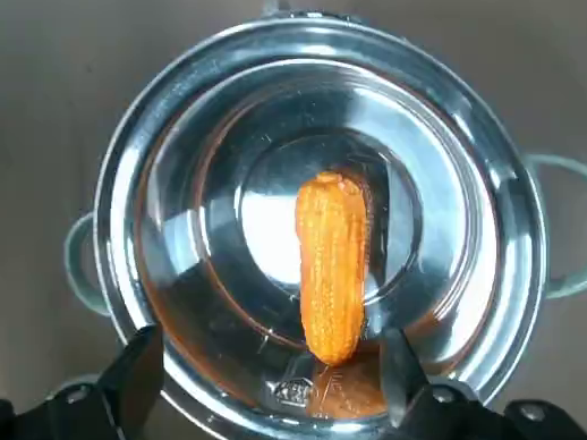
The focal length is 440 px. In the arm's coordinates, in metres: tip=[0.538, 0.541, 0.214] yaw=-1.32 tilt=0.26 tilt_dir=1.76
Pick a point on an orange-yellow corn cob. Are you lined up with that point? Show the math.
Orange-yellow corn cob: at (333, 267)
Going straight down, the gripper lands at: (335, 252)
Gap right in the image ~ -0.001 m
Gap up in the image ~ -0.009 m
Image right, in the arm's axes = (cos(yaw), sin(yaw)) = (cos(-1.32), sin(-1.32)) = (0.248, -0.969)
Image up, in the arm's axes = (-sin(yaw), cos(yaw)) = (0.969, 0.248)
Move = gap right * image right + gap up * image up = -0.001 * (0.248, -0.969) + (-0.009) * (0.969, 0.248) = (-0.009, -0.001) m
New position = tip + move = (0.538, 0.541) + (-0.009, -0.001) = (0.529, 0.540) m
Distance to move = sqrt((-0.009)**2 + (-0.001)**2) = 0.009 m
Lined up (within 0.02 m)? 0.009 < 0.02, so yes
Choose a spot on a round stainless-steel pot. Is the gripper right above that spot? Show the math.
Round stainless-steel pot: at (116, 206)
Going straight down, the gripper lands at: (335, 252)
Gap right in the image ~ -0.121 m
Gap up in the image ~ 0.032 m
Image right, in the arm's axes = (cos(yaw), sin(yaw)) = (cos(-1.32), sin(-1.32)) = (0.248, -0.969)
Image up, in the arm's axes = (-sin(yaw), cos(yaw)) = (0.969, 0.248)
Move = gap right * image right + gap up * image up = -0.121 * (0.248, -0.969) + 0.032 * (0.969, 0.248) = (0.001, 0.125) m
New position = tip + move = (0.538, 0.541) + (0.001, 0.125) = (0.539, 0.666) m
Distance to move = sqrt(0.001**2 + 0.125**2) = 0.125 m
Lined up (within 0.02 m)? 0.125 >= 0.02, so no
